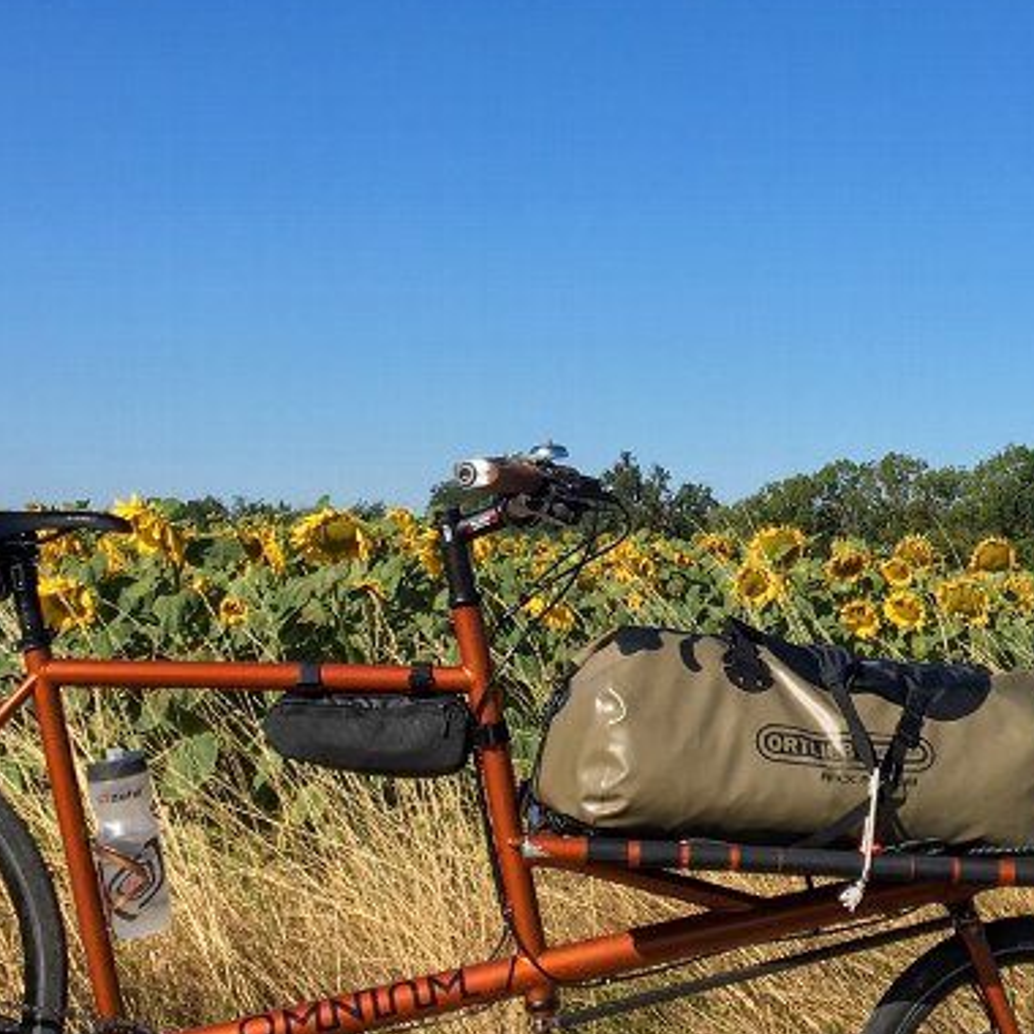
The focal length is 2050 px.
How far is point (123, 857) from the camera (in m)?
3.41
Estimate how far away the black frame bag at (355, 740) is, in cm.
331.6
